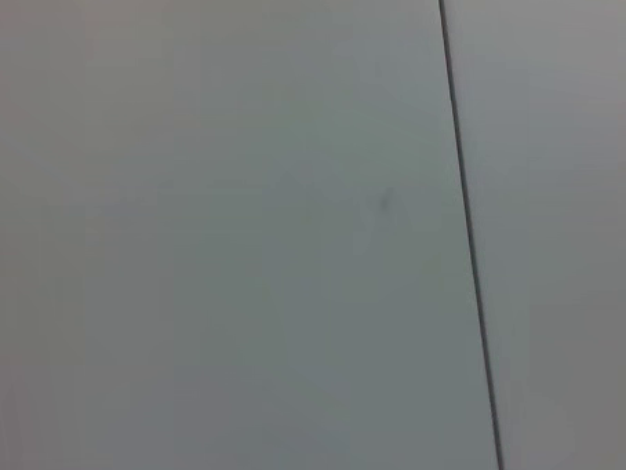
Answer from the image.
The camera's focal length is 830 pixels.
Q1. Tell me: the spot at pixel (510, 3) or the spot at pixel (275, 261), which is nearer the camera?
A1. spot at pixel (275, 261)

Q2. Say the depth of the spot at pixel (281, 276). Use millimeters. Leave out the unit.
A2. 487

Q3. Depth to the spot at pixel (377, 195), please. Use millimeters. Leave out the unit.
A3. 515

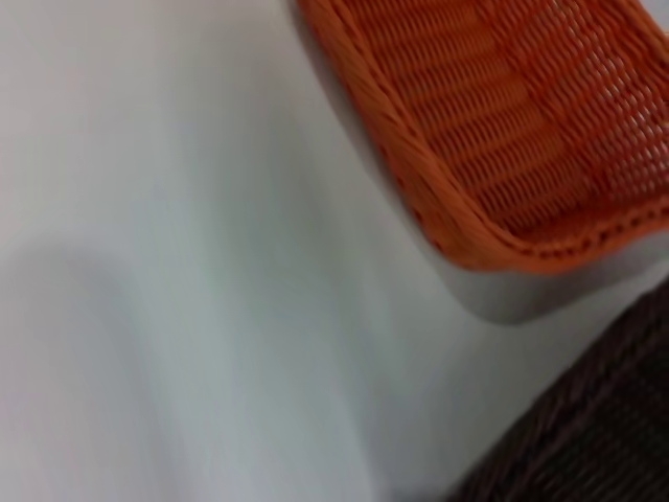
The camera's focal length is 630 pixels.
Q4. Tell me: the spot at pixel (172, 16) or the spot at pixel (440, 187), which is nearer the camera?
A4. spot at pixel (440, 187)

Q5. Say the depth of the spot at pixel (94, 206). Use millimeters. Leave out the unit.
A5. 344

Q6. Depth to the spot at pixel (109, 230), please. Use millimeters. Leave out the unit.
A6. 342

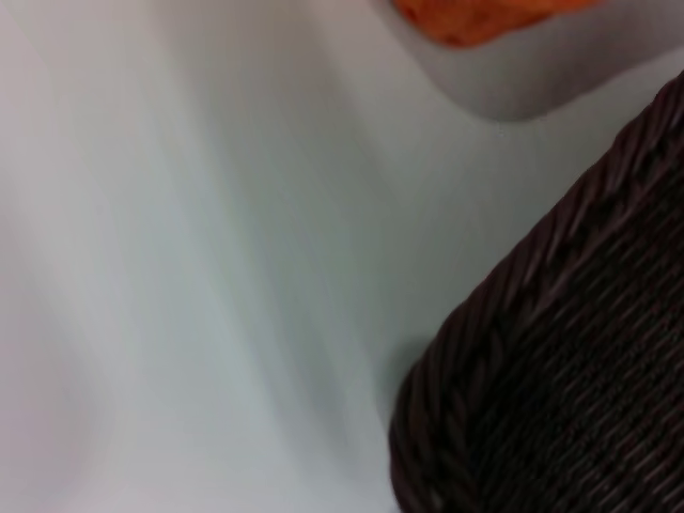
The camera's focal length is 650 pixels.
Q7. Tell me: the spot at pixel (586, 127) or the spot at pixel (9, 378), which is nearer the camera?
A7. spot at pixel (9, 378)

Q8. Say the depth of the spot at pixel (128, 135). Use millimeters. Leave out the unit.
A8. 252

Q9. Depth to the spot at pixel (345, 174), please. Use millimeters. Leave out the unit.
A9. 273

